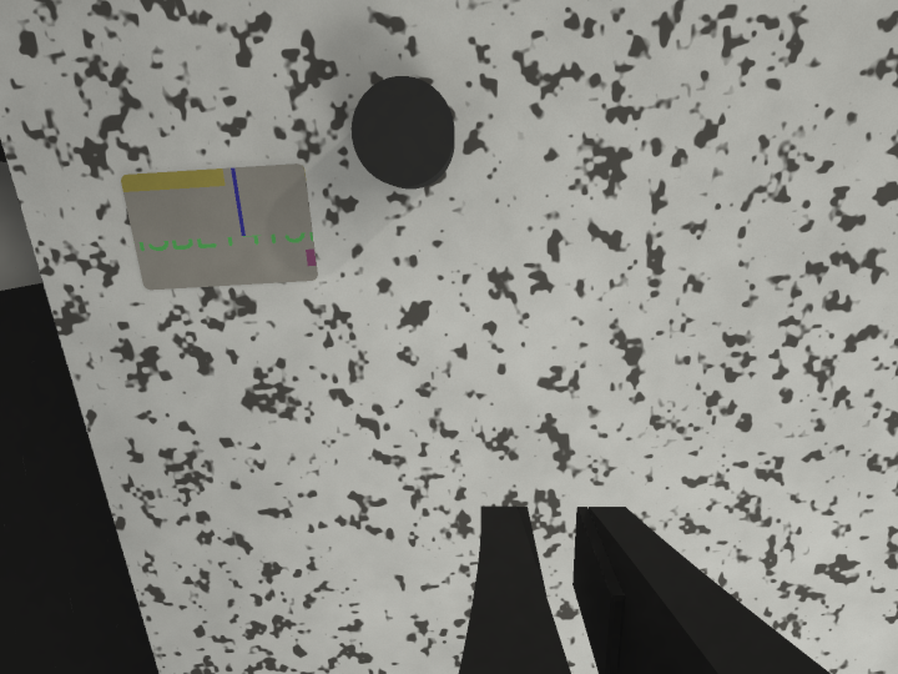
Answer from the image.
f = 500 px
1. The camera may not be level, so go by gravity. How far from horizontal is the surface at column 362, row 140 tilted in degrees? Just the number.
0
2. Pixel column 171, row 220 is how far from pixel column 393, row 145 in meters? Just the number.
0.118
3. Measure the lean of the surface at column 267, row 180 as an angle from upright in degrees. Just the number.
90
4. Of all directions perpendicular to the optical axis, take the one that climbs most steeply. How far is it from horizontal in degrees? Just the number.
15
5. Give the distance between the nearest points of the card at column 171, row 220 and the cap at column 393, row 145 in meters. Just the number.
0.030
